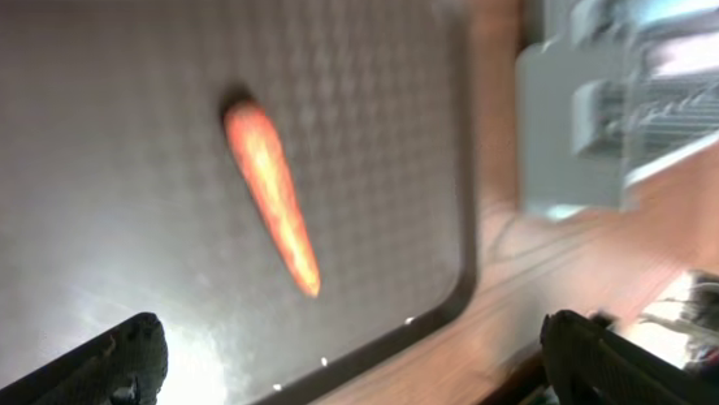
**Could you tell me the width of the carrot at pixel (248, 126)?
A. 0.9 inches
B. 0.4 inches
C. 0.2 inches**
A

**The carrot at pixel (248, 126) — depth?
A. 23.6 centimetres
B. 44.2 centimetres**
A

